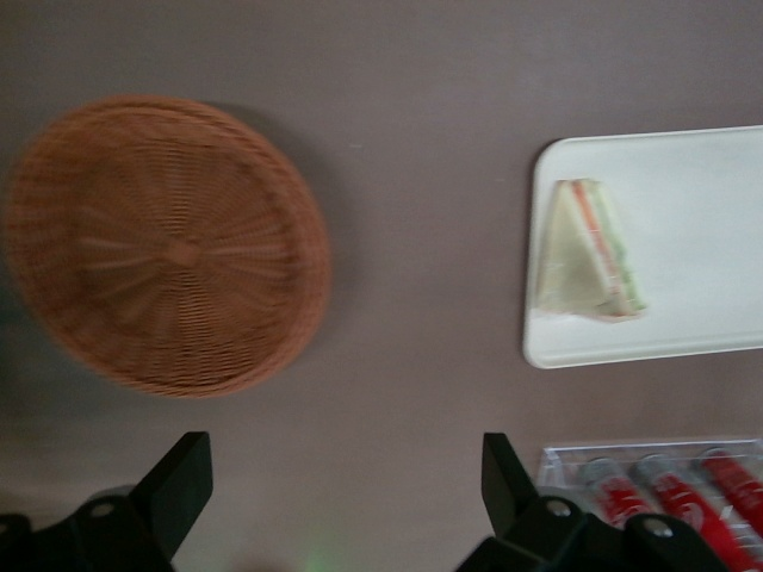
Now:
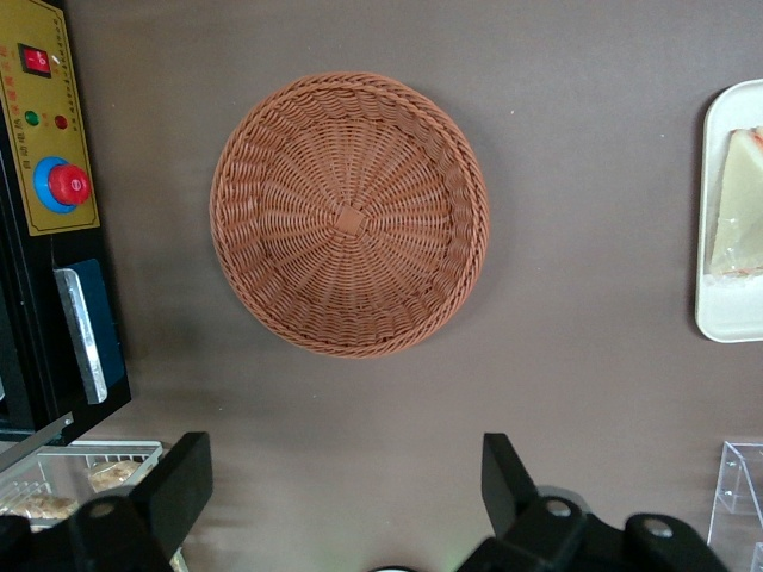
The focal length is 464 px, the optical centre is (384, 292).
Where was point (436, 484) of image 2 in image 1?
[292, 502]
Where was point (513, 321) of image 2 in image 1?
[361, 351]
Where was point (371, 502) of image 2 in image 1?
[226, 524]
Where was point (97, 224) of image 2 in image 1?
out of view
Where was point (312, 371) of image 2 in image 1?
[153, 403]
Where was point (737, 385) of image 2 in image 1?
[558, 401]
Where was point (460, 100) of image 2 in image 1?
[300, 130]
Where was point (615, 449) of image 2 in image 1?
[457, 460]
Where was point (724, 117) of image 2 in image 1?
[551, 167]
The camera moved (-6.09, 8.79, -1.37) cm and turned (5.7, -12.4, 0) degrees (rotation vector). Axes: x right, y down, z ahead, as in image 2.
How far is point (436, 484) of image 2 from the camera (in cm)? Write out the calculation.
In image 1: (292, 502)
Lens distortion: small
Without the rotation = (292, 502) rotated by (-5.7, 12.4, 0) degrees = (392, 556)
Disparity in y = 556 - 484 = 72 px
Pixels from centre = 556 - 292 = 264 px
Depth = (focal length * move down - pixels from centre * move ahead) / disparity = (464 * 8.79 - 264 * (-1.37)) / 72 = (4078.56 - (-361.68)) / 72 = 4440.24 / 72 = 61.7 cm
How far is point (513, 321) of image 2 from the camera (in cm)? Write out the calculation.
In image 1: (361, 351)
Lens distortion: small
Without the rotation = (361, 351) rotated by (-5.7, 12.4, 0) degrees = (463, 400)
Disparity in y = 400 - 321 = 79 px
Pixels from centre = 400 - 292 = 108 px
Depth = (focal length * move down - pixels from centre * move ahead) / disparity = (464 * 8.79 - 108 * (-1.37)) / 79 = (4078.56 - (-147.96)) / 79 = 4226.52 / 79 = 53.5 cm
